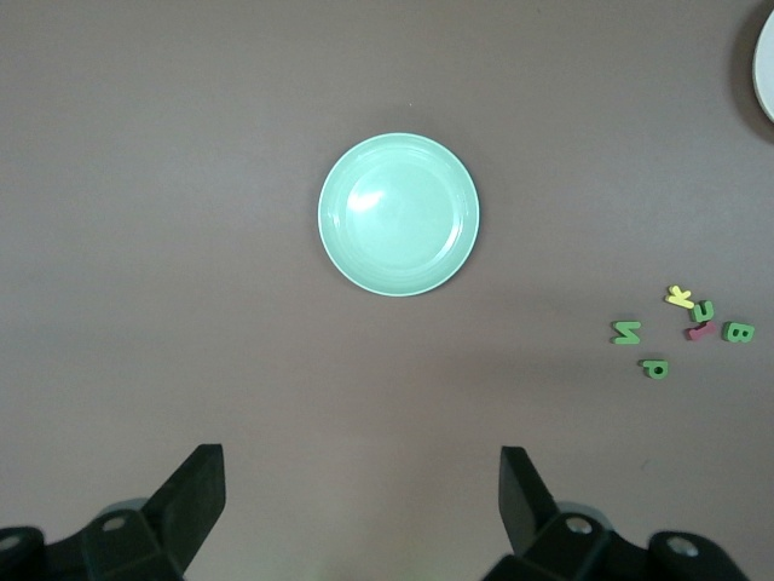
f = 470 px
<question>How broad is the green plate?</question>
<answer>around 20.1 cm</answer>
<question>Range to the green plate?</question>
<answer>around 60.0 cm</answer>
